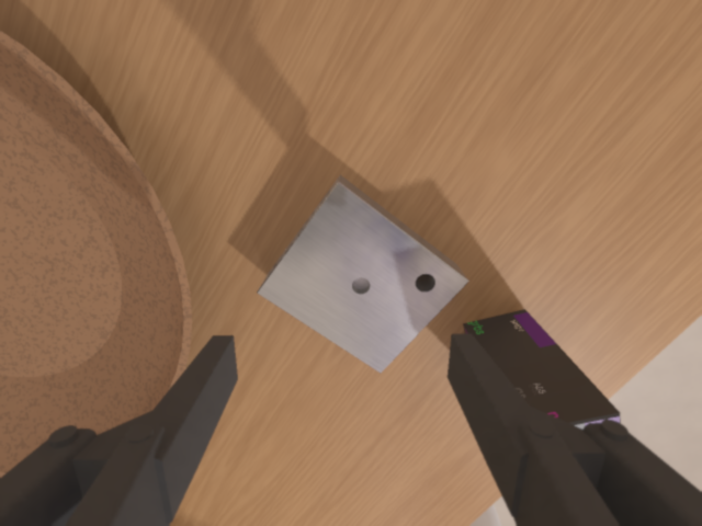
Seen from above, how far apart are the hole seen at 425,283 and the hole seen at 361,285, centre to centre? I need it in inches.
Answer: 1in
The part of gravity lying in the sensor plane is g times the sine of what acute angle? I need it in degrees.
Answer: 21°
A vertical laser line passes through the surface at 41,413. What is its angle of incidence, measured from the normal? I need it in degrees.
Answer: 29°
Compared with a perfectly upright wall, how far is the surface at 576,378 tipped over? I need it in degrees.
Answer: 0°
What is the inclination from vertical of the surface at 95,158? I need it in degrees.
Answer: 59°
